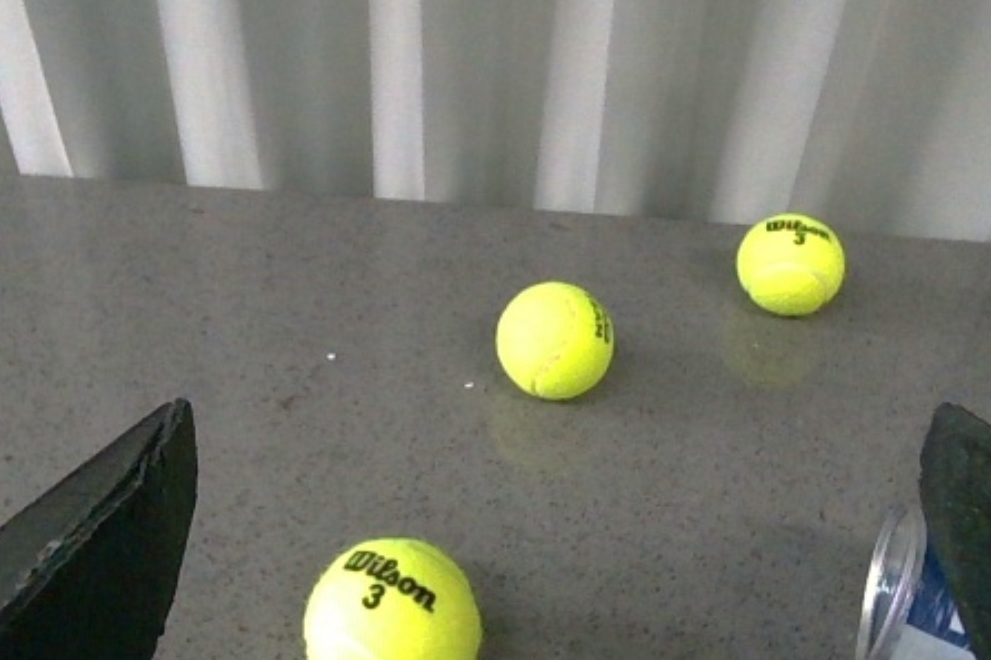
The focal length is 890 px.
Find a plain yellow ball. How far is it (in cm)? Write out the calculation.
Pixel: (789, 252)
Edges: (736, 264), (845, 264)
Size in pixels = 845 - 736 = 109 px
Real size ≈ 7.0 cm
Depth = focal length × real size / size in pixels = 890 × 7.0 / 109 = 57.2 cm
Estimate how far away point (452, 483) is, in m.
0.462
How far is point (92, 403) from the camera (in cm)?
50.0
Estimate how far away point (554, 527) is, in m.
0.439
